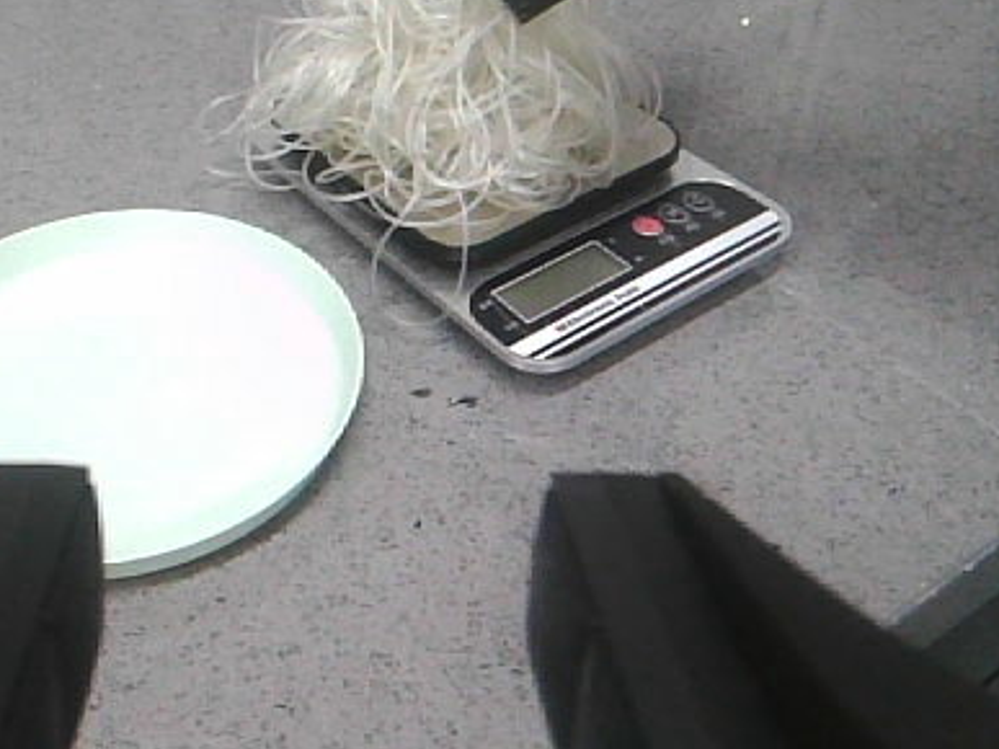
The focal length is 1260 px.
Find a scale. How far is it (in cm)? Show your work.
Position in the image: (566, 282)
Edges: (389, 269), (790, 226)
Span in pixels = √((790 - 389)² + (269 - 226)²) = 403 px
Physical span ≈ 16.2 cm
Depth = focal length × physical span / span in pixels = 1260 × 16.2 / 403 = 50.7 cm
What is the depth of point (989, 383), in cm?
46.6
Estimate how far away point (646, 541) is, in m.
0.103
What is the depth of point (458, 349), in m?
0.488
